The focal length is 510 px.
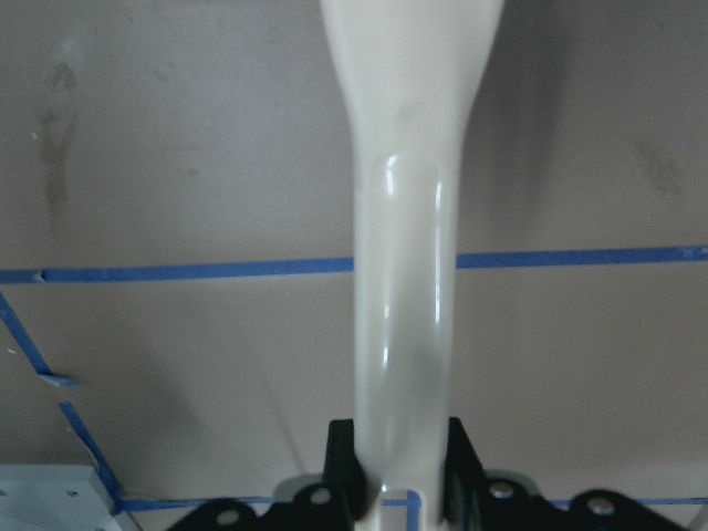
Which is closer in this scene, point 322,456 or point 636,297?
point 636,297

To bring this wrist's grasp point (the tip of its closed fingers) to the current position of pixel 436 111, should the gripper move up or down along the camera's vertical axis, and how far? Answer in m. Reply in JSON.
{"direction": "up", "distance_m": 0.092}

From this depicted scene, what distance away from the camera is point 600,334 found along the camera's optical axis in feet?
0.994

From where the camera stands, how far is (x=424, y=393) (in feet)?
0.433

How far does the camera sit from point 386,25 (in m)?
0.109

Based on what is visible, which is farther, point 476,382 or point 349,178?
point 476,382

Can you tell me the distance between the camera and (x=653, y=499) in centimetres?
41.2

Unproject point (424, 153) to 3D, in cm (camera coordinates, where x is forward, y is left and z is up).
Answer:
(11.8, -1.6, 2.6)

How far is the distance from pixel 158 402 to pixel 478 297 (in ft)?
0.756

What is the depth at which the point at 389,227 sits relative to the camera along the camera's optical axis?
12.4cm

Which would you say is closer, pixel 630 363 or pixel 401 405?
pixel 401 405

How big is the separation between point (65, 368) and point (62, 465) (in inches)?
4.86

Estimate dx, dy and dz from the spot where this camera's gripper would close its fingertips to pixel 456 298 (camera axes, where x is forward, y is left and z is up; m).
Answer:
(0.129, -0.044, 0.039)

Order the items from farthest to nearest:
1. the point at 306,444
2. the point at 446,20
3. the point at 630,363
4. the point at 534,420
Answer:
the point at 306,444 > the point at 534,420 > the point at 630,363 > the point at 446,20

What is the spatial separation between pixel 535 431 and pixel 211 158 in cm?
28.3

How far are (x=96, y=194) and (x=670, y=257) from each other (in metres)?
0.295

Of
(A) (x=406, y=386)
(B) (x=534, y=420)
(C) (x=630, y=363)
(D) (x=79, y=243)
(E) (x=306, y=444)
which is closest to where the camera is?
(A) (x=406, y=386)

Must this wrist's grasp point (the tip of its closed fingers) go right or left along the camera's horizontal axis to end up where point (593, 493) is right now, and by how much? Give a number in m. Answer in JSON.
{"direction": "right", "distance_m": 0.038}

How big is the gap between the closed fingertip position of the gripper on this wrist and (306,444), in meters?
0.238

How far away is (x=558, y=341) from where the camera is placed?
30.7 centimetres

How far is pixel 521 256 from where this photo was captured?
0.270m

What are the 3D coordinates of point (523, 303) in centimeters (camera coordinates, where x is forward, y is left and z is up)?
(29.0, -9.4, -2.1)

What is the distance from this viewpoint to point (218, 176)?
9.76 inches

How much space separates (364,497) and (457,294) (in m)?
0.166

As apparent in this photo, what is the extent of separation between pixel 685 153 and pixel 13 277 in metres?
0.354

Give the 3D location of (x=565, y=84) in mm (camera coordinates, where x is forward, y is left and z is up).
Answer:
(215, -88, 76)

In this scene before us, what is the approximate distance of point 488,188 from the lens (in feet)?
0.808
